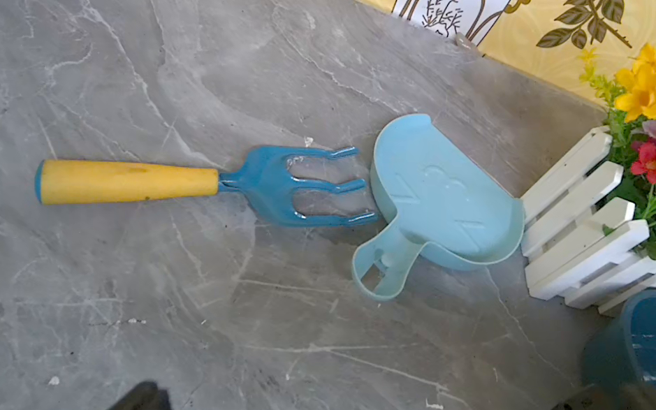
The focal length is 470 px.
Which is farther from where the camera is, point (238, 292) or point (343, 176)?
point (343, 176)

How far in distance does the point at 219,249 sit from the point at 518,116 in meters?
0.37

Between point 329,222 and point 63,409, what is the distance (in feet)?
0.59

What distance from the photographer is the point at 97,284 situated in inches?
11.71

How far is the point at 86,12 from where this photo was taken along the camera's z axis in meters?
0.40

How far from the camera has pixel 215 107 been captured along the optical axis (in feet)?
1.27

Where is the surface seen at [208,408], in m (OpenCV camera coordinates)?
(-0.063, 0.102, 0.283)

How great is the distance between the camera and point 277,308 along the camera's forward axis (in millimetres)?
321

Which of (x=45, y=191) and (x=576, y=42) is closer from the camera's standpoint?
(x=45, y=191)

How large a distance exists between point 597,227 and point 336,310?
0.637 feet

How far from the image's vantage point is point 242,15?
0.45 meters

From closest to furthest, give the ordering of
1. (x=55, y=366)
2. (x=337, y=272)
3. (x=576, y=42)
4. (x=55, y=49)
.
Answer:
(x=55, y=366)
(x=337, y=272)
(x=55, y=49)
(x=576, y=42)

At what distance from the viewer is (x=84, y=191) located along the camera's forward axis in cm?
30.4

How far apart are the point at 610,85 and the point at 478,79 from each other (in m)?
0.27

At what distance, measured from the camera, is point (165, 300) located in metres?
0.30

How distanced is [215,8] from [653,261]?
42.5 centimetres

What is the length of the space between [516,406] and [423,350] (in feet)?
0.25

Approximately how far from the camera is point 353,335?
32.7 centimetres

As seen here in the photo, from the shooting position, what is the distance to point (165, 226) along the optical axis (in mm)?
327

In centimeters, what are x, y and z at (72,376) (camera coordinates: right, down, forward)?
(-12.9, 8.1, 27.3)

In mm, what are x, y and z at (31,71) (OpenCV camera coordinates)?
(-208, -92, 354)

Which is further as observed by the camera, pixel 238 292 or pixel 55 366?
pixel 238 292

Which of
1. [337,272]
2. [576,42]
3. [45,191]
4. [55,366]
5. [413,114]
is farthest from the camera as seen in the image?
[576,42]
